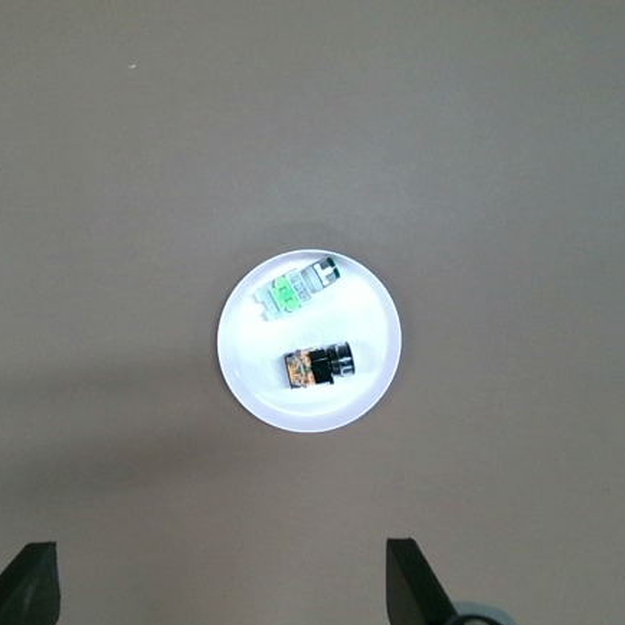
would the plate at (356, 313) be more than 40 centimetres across No
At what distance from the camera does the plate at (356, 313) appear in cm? 56.7 centimetres
